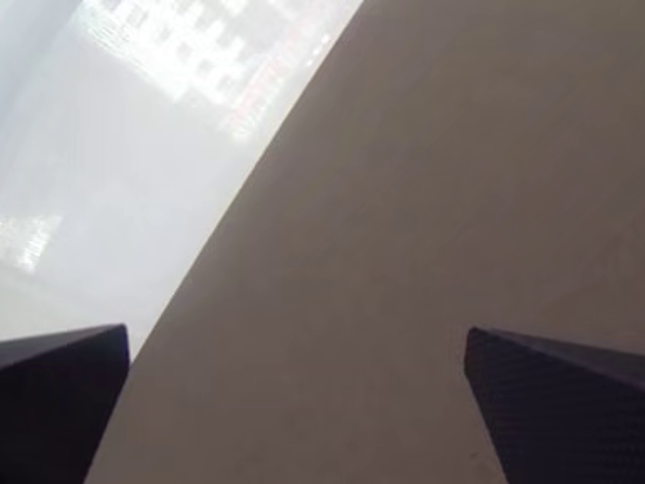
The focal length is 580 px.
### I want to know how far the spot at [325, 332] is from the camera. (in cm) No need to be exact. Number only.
33

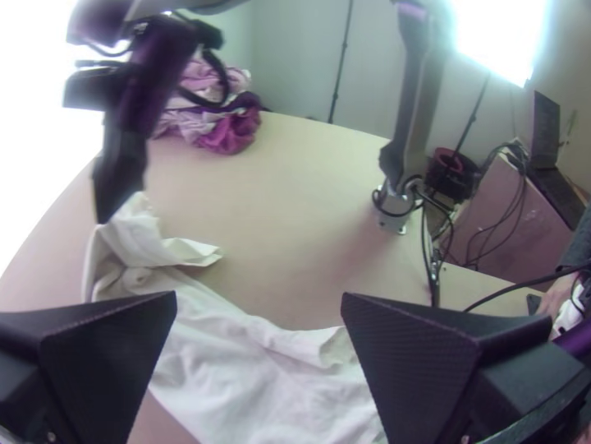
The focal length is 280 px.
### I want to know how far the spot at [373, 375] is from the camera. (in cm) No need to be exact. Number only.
8

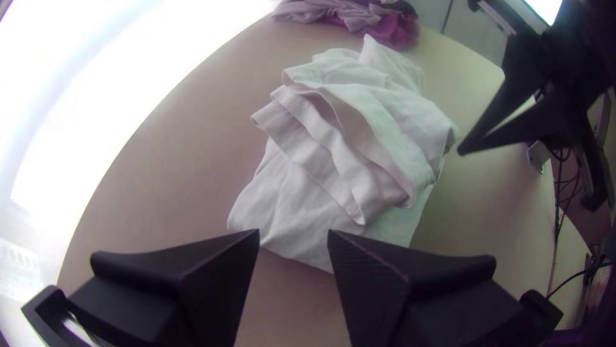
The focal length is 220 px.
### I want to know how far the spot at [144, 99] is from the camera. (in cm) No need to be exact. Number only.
36

